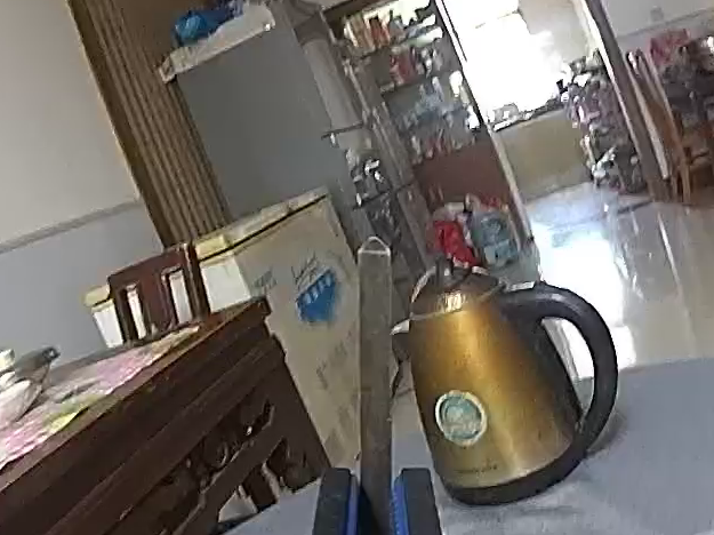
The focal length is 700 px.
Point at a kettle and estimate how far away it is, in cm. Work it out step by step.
Location: (508, 429)
Edge pixels: (475, 503), (529, 285)
Span in the image = sqrt((529 - 475)^2 + (503 - 285)^2) = 225 px
True span: about 21.8 cm
Distance from the camera = focal length * true span / span in the image = 700 * 21.8 / 225 = 67.8 cm
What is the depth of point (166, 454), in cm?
85.6
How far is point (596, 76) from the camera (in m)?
4.597
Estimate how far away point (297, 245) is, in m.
2.434
